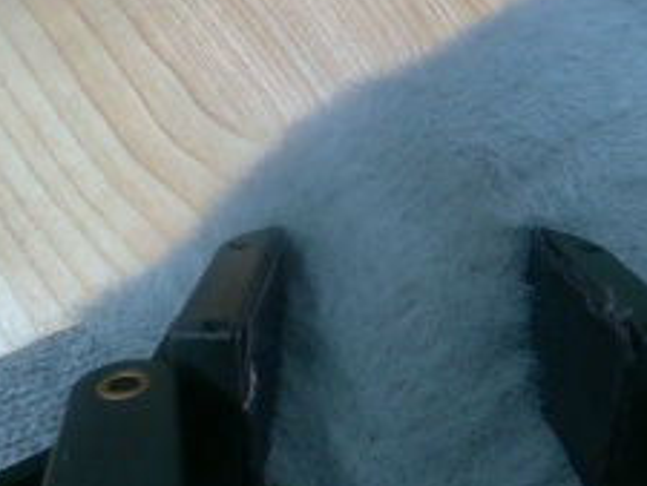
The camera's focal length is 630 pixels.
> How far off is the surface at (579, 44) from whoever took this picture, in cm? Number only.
12.0
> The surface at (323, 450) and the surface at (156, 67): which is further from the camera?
surface at (156, 67)
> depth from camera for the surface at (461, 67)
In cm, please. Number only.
12.2
